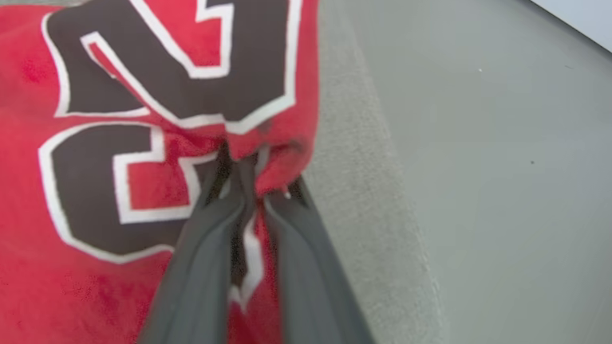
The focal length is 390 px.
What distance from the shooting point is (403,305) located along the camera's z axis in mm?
197

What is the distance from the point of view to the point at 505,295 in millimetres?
638

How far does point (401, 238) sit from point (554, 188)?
61.7cm

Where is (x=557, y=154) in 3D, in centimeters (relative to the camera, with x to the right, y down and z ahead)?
(42.2, -3.3, 71.7)

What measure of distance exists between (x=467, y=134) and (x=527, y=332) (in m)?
0.300

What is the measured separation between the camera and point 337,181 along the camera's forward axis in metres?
0.197

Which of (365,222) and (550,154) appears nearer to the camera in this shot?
(365,222)

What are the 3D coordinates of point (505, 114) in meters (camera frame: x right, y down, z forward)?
(0.334, -0.100, 0.700)

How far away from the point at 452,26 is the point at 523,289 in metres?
0.437

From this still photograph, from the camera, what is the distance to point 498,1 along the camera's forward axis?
29.19 inches

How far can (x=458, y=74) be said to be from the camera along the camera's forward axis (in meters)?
0.681

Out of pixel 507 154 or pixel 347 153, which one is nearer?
pixel 347 153

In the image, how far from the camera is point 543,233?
2.237 feet

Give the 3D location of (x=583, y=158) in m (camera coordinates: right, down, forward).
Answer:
(0.476, -0.027, 0.735)

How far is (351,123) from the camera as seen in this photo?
204mm

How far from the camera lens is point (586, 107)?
75.7 cm

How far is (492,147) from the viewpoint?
2.230ft

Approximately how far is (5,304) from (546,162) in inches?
30.20

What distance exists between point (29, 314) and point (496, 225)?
64.9 cm

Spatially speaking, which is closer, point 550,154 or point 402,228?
point 402,228

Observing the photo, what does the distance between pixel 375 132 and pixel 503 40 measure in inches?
25.65
